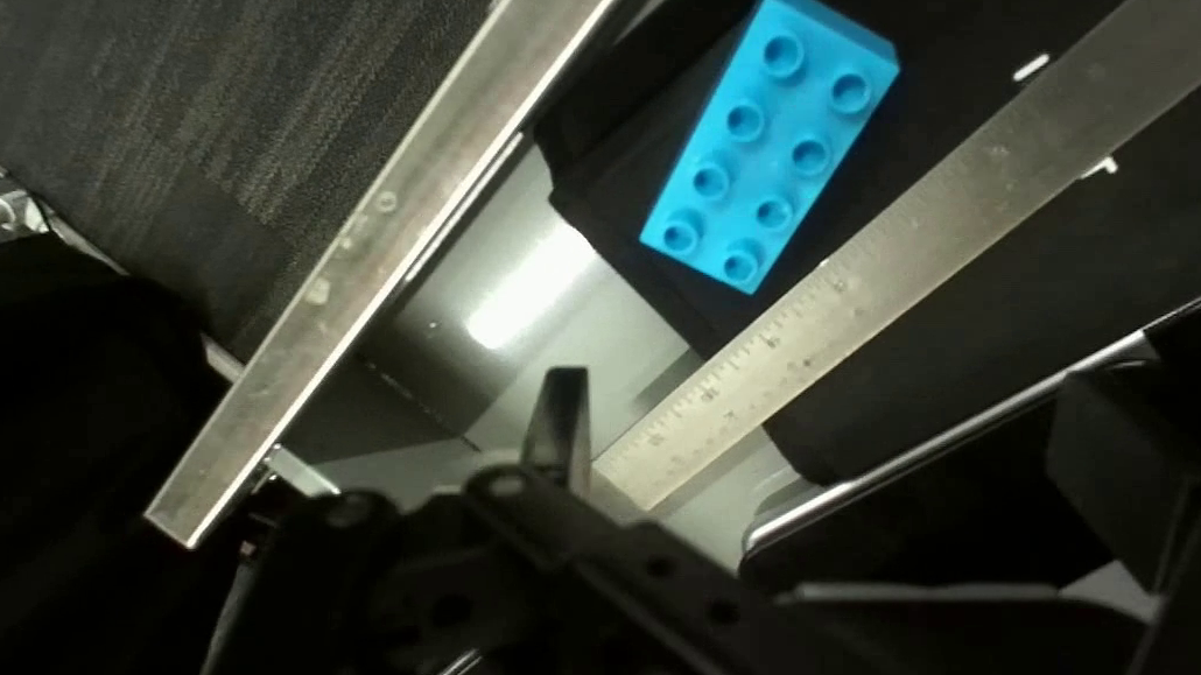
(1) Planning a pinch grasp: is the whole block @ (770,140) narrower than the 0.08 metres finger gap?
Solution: Yes.
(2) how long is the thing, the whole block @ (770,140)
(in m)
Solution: 0.069 metres or so.
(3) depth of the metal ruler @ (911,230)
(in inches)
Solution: 8.7 inches.
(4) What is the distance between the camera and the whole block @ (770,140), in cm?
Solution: I'd say 20.3 centimetres.
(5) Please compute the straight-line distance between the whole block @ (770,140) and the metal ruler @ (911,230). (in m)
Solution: Estimated: 0.047 metres.
